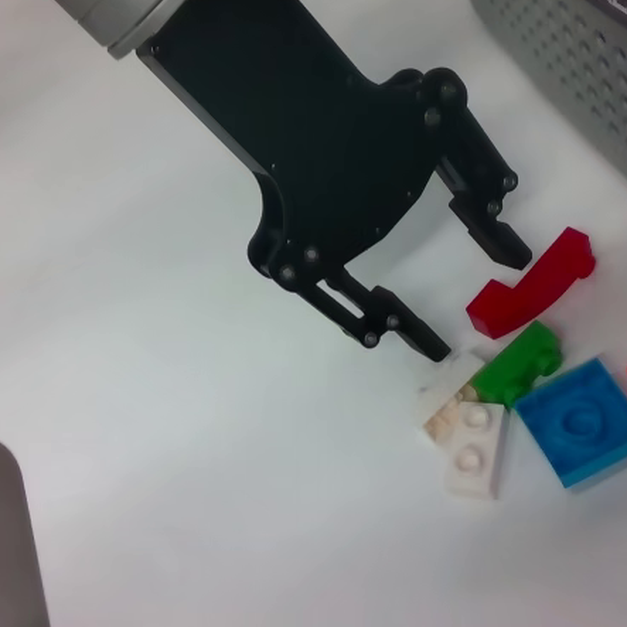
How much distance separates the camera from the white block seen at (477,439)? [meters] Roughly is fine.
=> 0.30 m
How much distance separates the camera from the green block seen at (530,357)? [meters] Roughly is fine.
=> 0.30 m
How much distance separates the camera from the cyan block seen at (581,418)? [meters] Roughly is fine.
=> 0.28 m
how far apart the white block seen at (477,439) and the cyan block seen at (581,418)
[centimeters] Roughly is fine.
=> 4 cm
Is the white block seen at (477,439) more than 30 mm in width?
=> Nope
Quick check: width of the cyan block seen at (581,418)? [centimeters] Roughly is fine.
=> 3 cm
